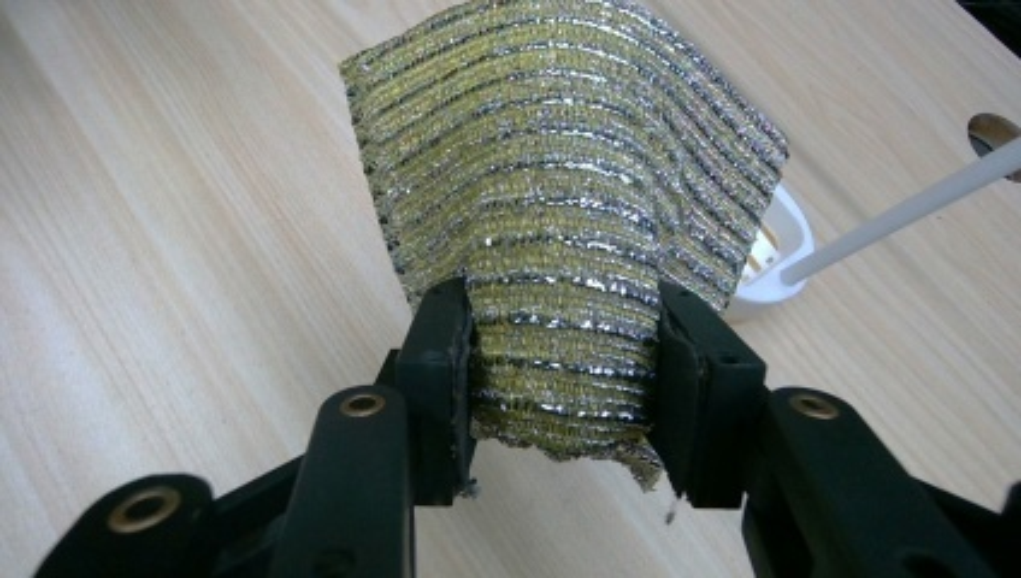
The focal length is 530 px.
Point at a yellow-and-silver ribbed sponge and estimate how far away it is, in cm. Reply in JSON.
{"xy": [571, 157], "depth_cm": 9.1}
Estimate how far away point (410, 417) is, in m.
0.07
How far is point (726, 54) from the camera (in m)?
0.29
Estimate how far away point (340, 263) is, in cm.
20.3
